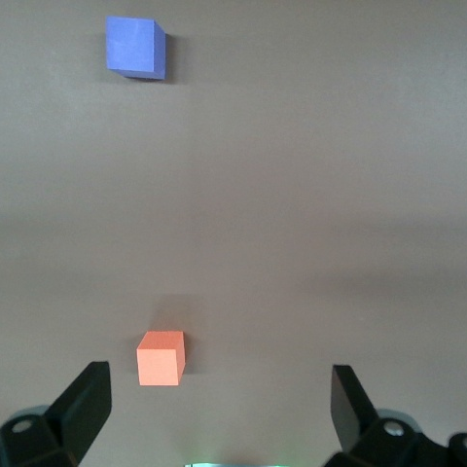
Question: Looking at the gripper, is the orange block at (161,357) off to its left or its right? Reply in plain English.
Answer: In this image, the orange block at (161,357) sits on the gripper's left.

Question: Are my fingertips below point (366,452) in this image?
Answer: No.

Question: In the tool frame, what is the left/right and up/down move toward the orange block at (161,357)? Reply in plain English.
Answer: The sideways and vertical offset from the gripper's axis to the orange block at (161,357) is 118mm left and 172mm down.

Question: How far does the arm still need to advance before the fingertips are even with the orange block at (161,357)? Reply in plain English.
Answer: Along where the gripper points, the separation between its tips and the orange block at (161,357) is 388mm.

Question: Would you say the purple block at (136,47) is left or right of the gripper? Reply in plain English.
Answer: The side of the gripper that the purple block at (136,47) is on is the left.

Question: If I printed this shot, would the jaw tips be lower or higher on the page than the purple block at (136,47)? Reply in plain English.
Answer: In the shot, the jaw tips appear lower than the purple block at (136,47).

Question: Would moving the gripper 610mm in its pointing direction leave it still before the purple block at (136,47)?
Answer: No

